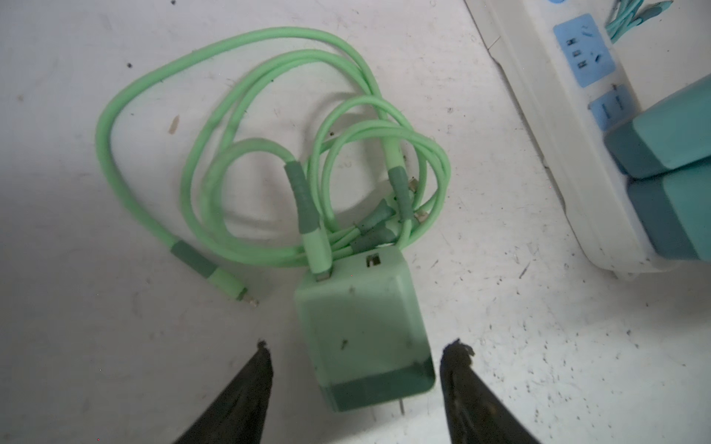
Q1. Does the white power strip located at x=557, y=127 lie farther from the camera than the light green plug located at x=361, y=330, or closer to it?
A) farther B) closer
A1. A)

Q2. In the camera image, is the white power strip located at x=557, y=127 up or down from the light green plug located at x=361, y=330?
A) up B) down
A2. A)

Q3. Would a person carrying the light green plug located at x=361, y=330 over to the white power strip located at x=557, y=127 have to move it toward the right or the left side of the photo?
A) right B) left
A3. A)

